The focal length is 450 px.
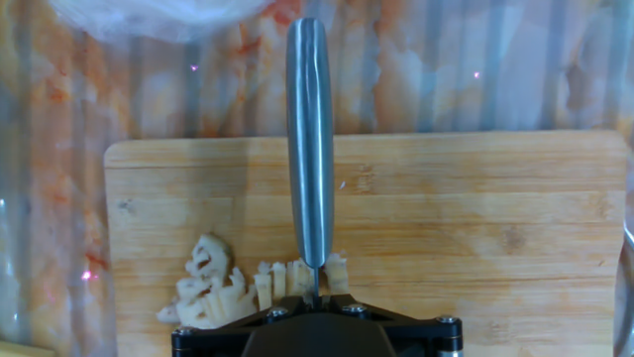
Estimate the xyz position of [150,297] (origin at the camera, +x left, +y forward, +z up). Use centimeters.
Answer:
(11.6, 30.6, -7.7)

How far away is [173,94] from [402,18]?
163 mm

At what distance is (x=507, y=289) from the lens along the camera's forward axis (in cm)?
29.3

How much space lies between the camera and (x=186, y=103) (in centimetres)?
31.0

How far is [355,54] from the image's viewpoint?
0.301m

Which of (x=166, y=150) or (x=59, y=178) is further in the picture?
(x=59, y=178)

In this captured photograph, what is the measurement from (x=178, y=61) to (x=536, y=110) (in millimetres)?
243

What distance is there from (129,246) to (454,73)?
0.809ft

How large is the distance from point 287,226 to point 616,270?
215mm

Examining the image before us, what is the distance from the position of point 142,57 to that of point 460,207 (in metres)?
0.237

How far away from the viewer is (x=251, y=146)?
293mm

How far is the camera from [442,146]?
0.942 feet

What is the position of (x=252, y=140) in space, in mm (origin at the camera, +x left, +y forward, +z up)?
(45, 293, 29)

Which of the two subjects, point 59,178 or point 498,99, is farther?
point 59,178

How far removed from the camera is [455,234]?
291 mm

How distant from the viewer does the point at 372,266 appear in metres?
0.296

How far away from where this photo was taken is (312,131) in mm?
155

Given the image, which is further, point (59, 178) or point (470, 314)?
point (59, 178)

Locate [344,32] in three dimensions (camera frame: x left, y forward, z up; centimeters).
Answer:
(-1.6, 30.0, 10.2)

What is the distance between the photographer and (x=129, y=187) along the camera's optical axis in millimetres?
299

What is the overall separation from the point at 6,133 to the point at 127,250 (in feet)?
0.407
